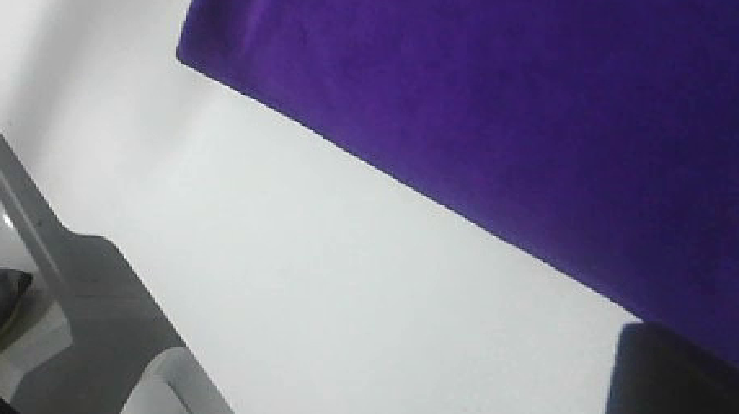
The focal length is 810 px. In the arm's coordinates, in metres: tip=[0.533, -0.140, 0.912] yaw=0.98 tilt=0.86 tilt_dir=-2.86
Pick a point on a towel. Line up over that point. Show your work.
Towel: pixel (558, 25)
Going straight down, the gripper lands at: (646, 344)
Gap right in the picture ≈ -0.021 m
Gap up in the picture ≈ 0.100 m
Picture right, in the arm's axes = (cos(yaw), sin(yaw)) = (cos(0.98), sin(0.98)) = (0.557, 0.830)
Picture up, in the arm's axes = (-sin(yaw), cos(yaw)) = (-0.830, 0.557)
Move = gap right * picture right + gap up * picture up = -0.021 * (0.557, 0.830) + 0.100 * (-0.830, 0.557) = (-0.095, 0.038) m
New position = tip + move = (0.533, -0.140) + (-0.095, 0.038) = (0.438, -0.102) m
Distance to move = sqrt((-0.095)^2 + 0.038^2) = 0.102 m
Lined up to begin with (within 0.02 m)? 0.102 >= 0.02, so no
